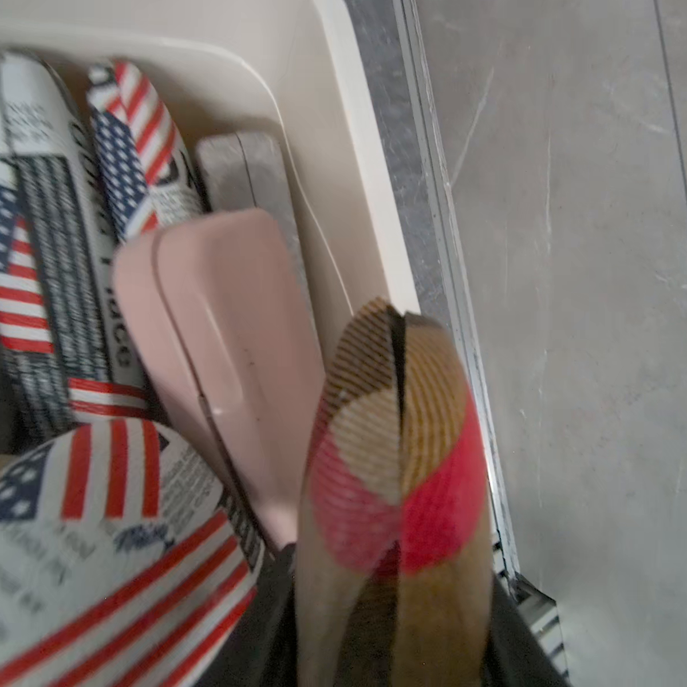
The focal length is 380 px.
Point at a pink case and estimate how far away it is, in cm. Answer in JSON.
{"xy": [209, 296], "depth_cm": 10.9}
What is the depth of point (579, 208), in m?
0.328
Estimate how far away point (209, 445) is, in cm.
12.0
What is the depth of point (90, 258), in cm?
14.3
